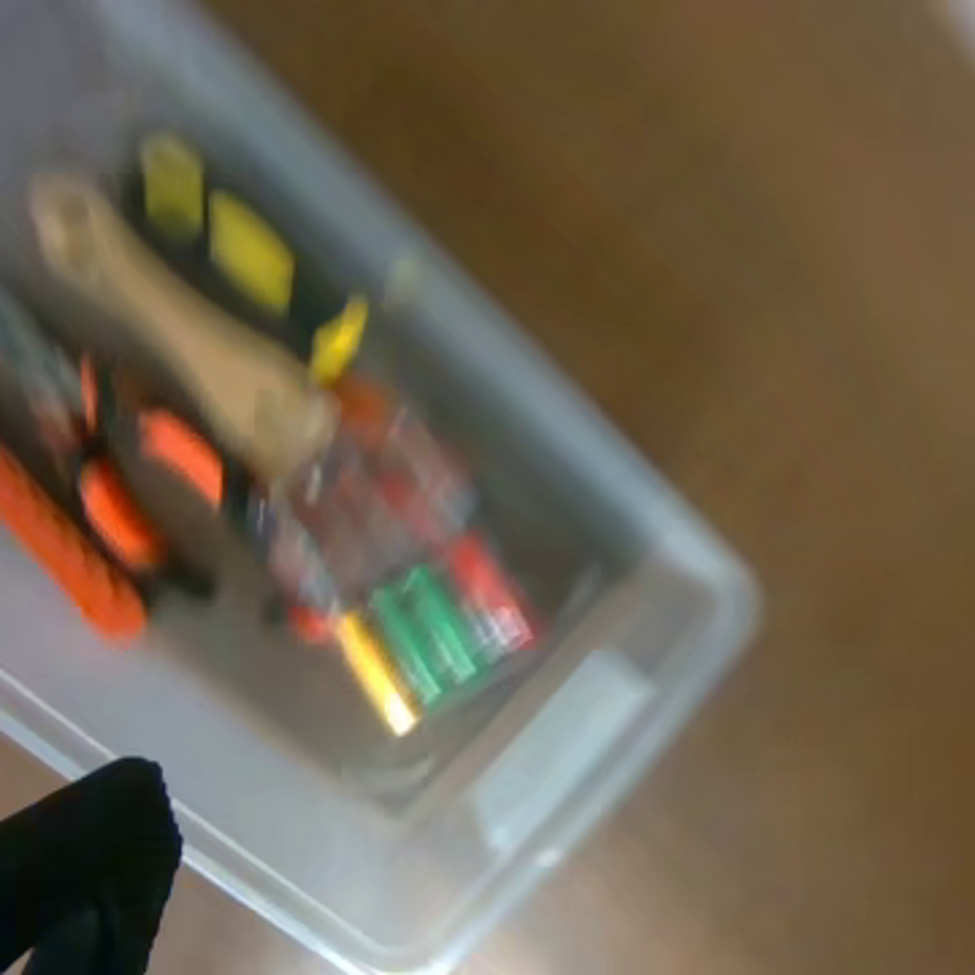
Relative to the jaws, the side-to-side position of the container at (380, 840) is 9.5 cm to the left.
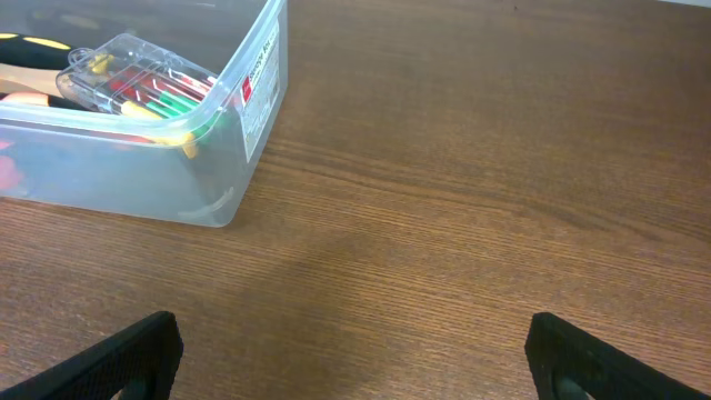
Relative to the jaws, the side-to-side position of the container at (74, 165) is 15.2 cm to the left.
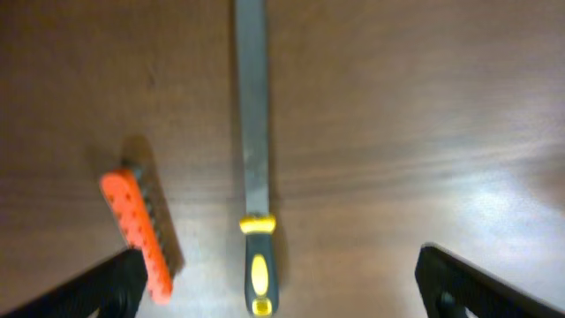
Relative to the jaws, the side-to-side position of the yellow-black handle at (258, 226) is 1.8 cm to the left.
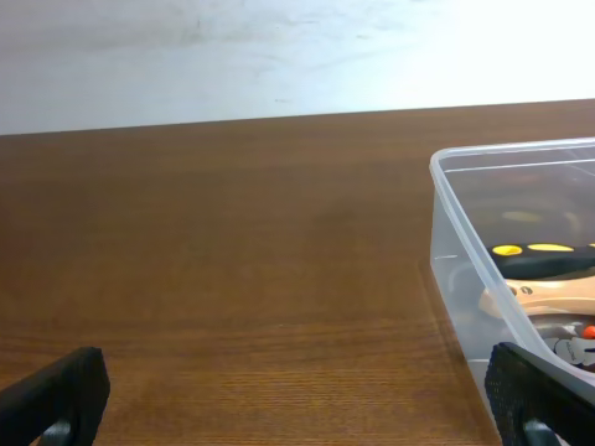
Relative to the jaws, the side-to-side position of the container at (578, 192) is 22.5 cm to the right.
